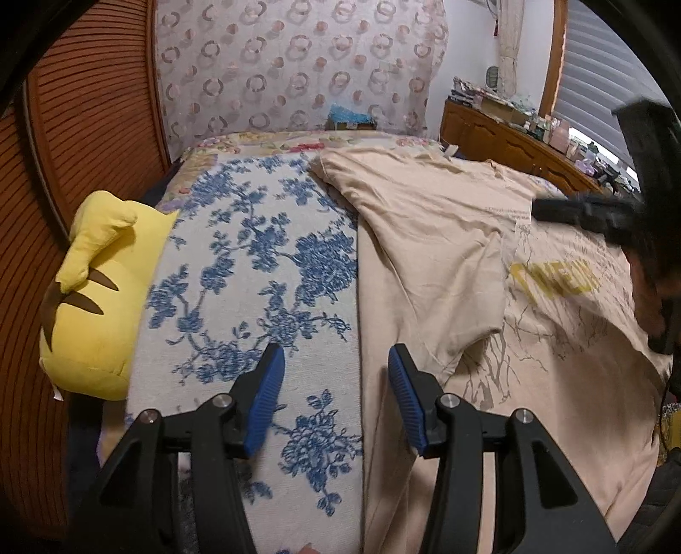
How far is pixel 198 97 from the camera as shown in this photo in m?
1.37

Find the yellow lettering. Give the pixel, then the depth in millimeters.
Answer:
[553,277], 195 millimeters

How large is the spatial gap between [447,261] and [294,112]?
2020mm

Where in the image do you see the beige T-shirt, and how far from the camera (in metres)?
[488,307], 0.134 metres

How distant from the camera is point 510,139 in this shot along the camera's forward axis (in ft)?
4.21

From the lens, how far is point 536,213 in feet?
0.50

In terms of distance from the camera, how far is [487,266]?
0.543 ft

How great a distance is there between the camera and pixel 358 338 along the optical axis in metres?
0.14

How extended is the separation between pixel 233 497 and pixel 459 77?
269.9 centimetres

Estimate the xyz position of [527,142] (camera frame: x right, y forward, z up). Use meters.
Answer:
(1.200, 1.157, 0.889)

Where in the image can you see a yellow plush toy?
[97,290]

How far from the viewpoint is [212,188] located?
254mm

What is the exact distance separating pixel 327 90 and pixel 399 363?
212.6 centimetres

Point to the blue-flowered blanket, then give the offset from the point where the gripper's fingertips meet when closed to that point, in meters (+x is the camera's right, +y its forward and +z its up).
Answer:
(255, 273), offset (-0.057, 0.043, 0.041)

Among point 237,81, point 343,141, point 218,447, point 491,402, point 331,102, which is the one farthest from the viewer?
point 331,102

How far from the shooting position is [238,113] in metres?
1.57

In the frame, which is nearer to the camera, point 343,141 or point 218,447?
point 218,447

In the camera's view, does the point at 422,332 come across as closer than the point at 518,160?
Yes

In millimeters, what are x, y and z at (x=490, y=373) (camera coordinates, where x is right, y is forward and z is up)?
(89, 129, -53)

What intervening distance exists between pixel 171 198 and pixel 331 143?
836 mm

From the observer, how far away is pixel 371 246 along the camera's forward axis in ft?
0.64
